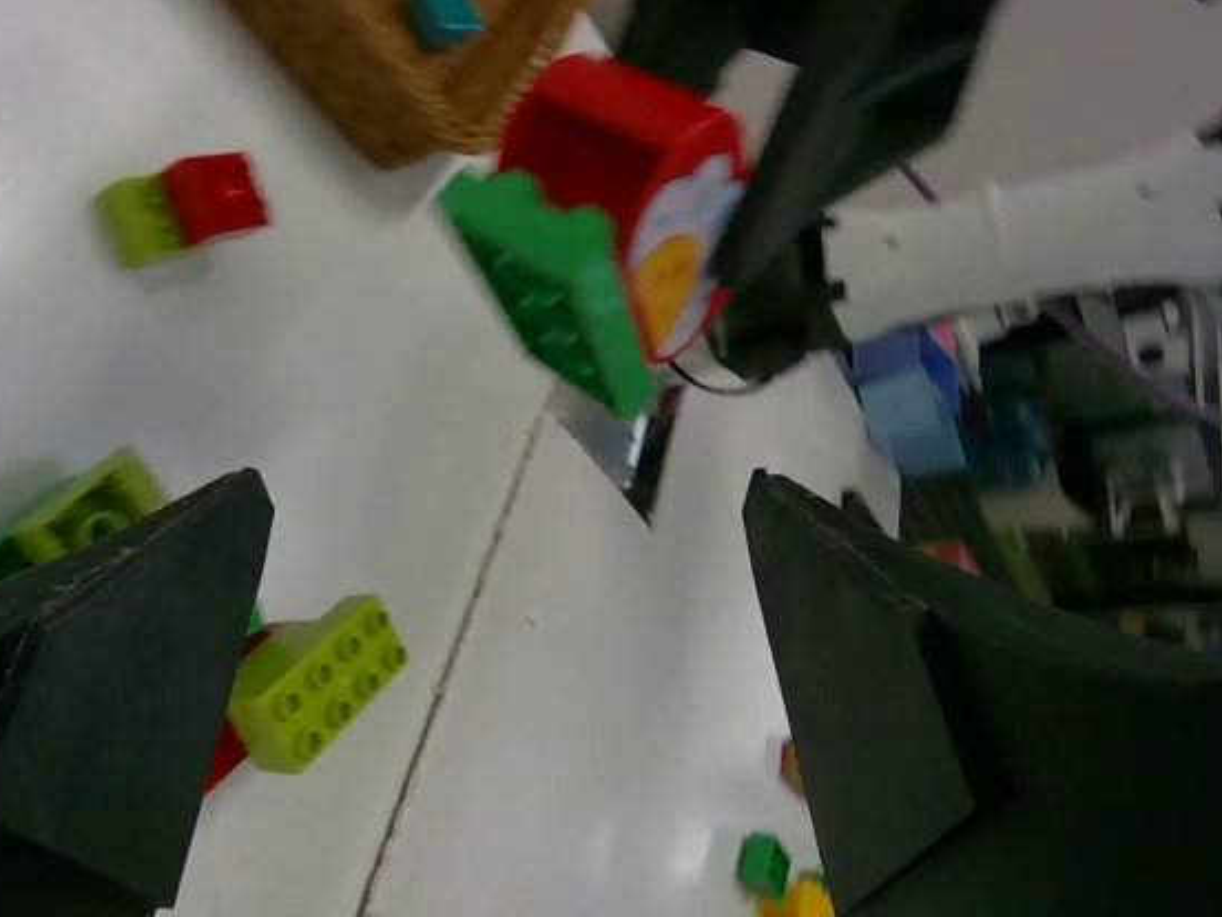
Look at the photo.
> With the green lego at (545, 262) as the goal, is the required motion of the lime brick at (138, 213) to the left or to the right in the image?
right
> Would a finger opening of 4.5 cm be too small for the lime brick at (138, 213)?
no
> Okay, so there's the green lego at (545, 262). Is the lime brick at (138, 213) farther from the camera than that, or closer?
farther
